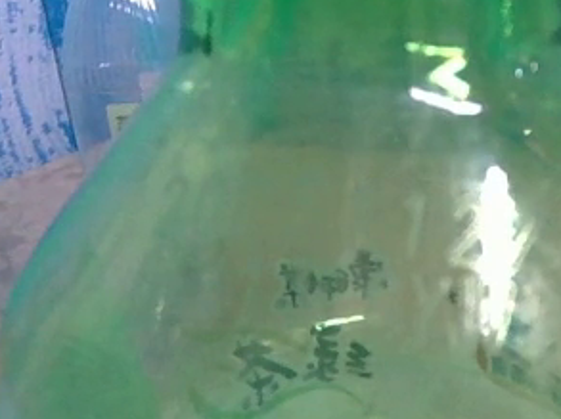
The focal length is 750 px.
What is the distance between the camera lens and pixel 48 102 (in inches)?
26.85

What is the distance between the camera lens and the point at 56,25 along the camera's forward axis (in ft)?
2.23

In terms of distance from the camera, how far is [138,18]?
349 millimetres

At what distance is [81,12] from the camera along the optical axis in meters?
0.35

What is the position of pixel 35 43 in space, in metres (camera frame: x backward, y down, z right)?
(-0.665, -0.137, -0.201)

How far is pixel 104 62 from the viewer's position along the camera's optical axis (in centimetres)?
35.2

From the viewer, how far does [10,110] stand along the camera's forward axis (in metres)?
0.65

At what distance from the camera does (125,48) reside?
0.35 m

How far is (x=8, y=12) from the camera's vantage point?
640mm
